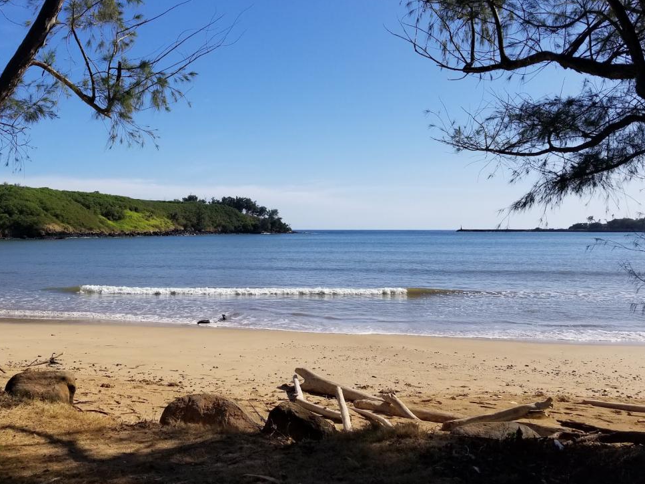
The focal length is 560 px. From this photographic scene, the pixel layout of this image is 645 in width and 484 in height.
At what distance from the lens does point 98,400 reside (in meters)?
6.44

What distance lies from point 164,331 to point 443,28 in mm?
10738

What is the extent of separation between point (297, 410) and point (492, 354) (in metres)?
7.81

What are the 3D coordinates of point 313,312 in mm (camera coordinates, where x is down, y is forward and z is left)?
(2243, 17922, 312)

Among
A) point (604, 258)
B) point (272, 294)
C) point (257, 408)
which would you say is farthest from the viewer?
point (604, 258)

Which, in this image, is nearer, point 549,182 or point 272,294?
point 549,182

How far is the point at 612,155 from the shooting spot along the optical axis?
4750 millimetres

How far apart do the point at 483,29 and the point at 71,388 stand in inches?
212

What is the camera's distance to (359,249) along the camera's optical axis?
70861 mm

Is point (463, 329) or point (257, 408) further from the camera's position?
point (463, 329)

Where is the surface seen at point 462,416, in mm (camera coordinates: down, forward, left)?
(1912, 6256, -1530)

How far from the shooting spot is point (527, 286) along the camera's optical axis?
27105 millimetres

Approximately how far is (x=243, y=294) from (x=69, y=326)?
31.5ft

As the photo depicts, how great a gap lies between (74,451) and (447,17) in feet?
15.3

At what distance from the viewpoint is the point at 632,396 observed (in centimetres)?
828

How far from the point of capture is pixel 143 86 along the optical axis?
617 centimetres

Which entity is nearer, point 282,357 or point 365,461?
point 365,461

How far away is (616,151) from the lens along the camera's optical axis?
187 inches

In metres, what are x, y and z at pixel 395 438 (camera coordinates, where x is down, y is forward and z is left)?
(1.52, 4.36, -0.56)

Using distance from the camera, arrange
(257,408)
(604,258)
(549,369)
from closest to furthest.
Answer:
(257,408) < (549,369) < (604,258)

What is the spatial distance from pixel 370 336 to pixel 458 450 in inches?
369

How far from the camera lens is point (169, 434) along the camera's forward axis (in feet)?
15.0

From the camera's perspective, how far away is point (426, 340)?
13.0 m
